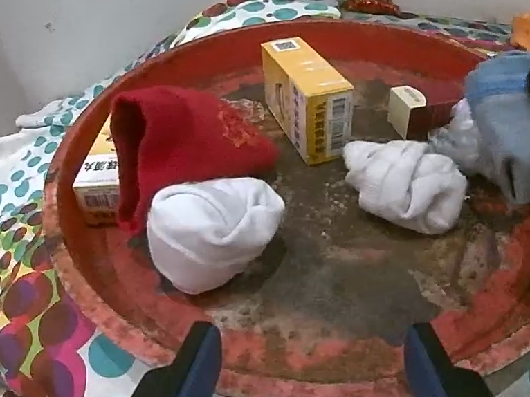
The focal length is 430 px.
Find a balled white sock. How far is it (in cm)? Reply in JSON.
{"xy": [215, 237], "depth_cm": 16.7}
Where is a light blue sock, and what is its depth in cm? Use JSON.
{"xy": [515, 133], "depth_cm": 19.3}
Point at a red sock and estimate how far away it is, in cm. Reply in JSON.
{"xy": [187, 147], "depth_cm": 19.4}
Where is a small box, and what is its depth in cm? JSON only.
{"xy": [97, 181], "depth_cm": 21.0}
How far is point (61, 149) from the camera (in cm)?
22.2
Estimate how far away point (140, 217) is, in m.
0.184
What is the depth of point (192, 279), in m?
0.178
